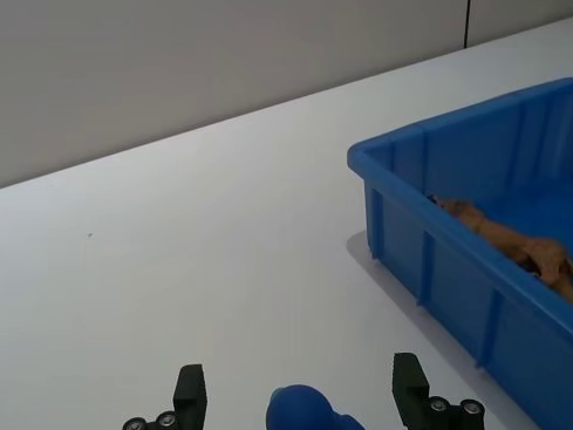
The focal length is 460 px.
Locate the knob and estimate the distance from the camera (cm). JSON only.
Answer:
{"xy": [309, 425], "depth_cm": 15.3}

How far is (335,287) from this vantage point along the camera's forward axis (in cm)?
27.4

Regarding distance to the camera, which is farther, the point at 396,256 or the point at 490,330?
the point at 396,256

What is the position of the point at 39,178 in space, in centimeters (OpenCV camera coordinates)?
(-22.9, -3.4, 41.9)

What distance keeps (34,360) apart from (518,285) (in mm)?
240

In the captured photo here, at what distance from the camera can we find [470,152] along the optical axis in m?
0.285

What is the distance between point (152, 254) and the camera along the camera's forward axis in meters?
0.312

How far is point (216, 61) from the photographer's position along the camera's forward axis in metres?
0.470

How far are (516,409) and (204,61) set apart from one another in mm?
400

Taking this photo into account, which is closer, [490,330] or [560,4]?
[490,330]

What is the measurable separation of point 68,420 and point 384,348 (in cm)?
15.8

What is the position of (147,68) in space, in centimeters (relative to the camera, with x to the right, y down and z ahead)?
(-13.4, -14.1, 44.1)

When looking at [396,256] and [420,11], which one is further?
[420,11]

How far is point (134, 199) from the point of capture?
0.374 meters

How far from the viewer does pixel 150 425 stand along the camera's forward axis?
154 millimetres

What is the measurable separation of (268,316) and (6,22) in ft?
1.071

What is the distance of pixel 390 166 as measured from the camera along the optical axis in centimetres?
26.2

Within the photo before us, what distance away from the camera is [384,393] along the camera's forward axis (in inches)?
8.54
